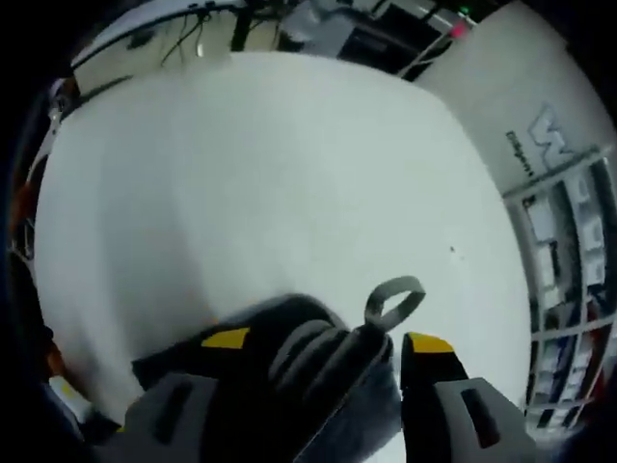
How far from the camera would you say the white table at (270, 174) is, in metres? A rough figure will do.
0.19 m
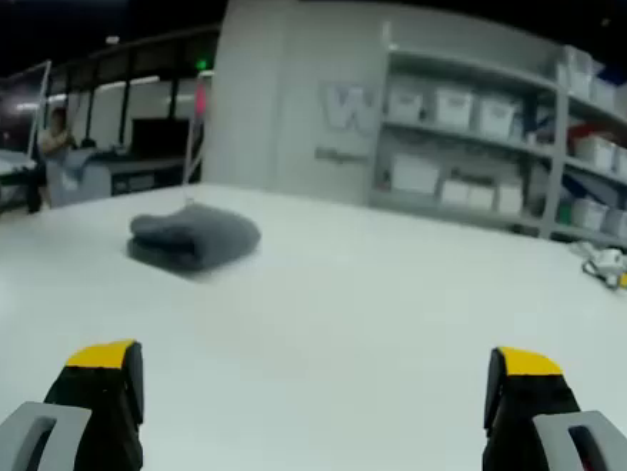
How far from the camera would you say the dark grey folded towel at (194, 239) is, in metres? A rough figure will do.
0.40 m
